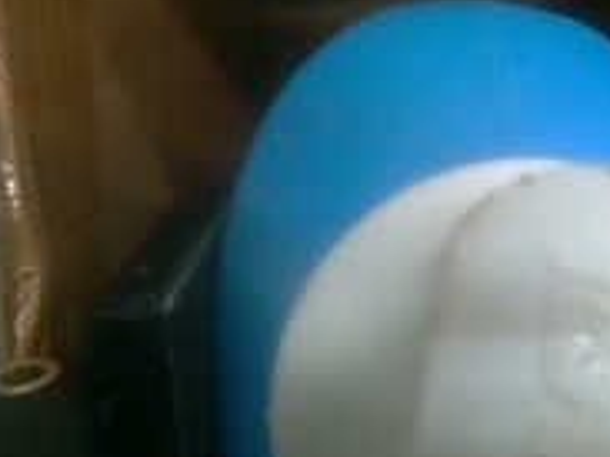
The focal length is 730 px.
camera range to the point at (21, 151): 8.4 centimetres
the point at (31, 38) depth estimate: 8.8 centimetres
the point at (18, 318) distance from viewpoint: 7.2 centimetres
